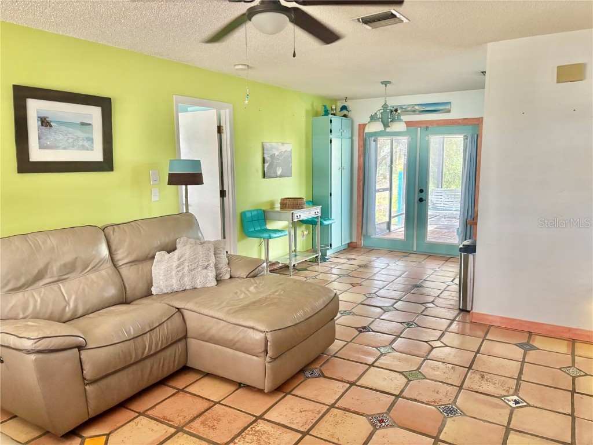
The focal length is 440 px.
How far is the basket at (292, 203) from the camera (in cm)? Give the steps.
Opposite edges: (279, 203), (305, 203)
Actual size ≈ 35.7 cm
Apparent size = 305 - 279 = 26 px
Depth = focal length * actual size / apparent size = 440 * 35.7 / 26 = 604.2 cm
